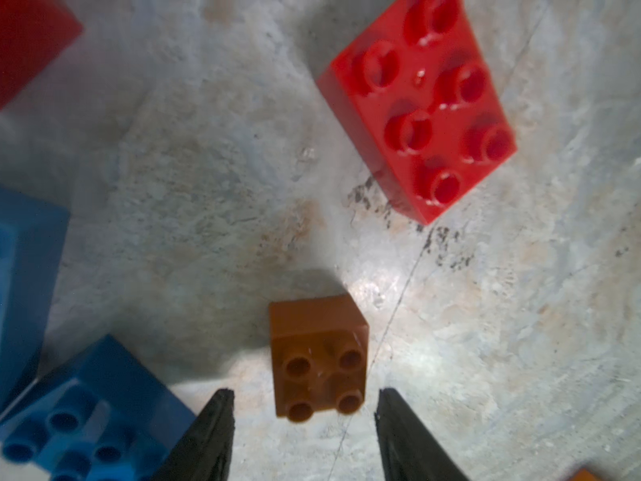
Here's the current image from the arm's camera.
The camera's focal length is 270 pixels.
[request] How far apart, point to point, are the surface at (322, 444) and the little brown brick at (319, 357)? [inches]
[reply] About 2.8 inches
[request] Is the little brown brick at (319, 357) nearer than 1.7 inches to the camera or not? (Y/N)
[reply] N
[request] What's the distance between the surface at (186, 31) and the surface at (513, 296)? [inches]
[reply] About 6.0 inches
